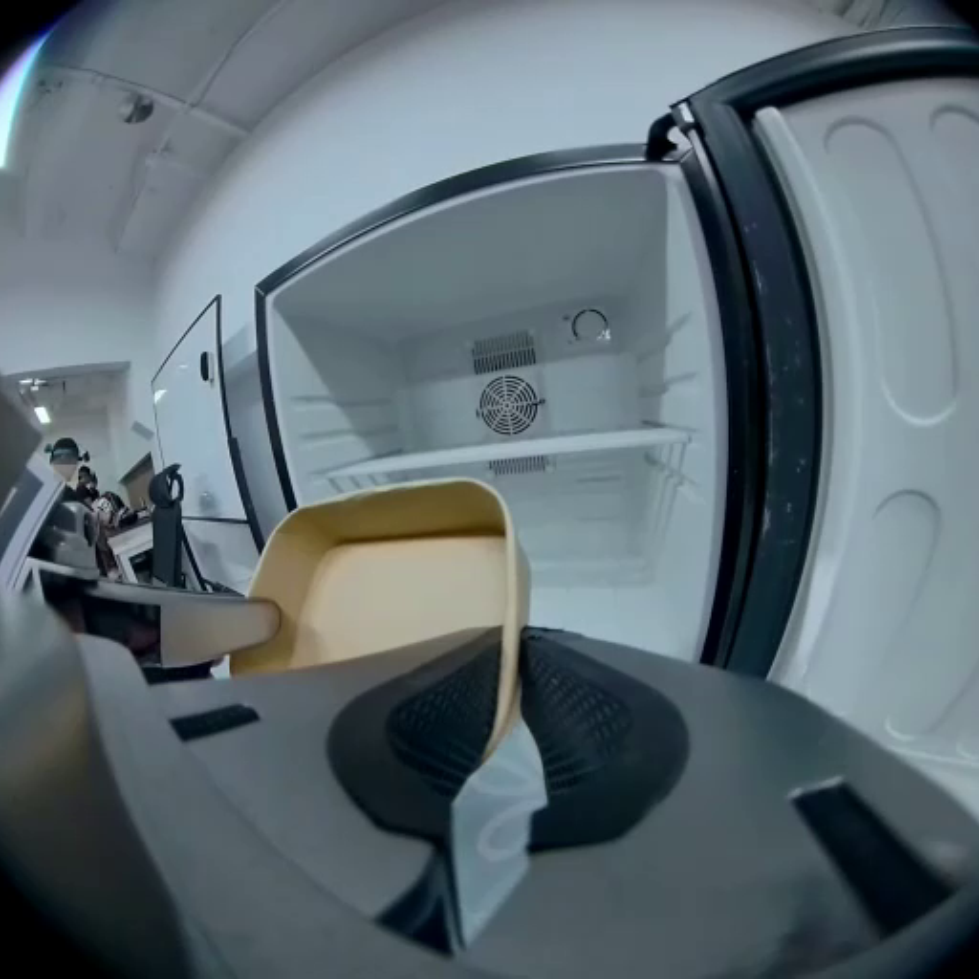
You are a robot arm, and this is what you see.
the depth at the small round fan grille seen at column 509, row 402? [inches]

15.2 in, roughly.

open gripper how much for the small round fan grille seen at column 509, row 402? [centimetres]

7.9 cm or so.

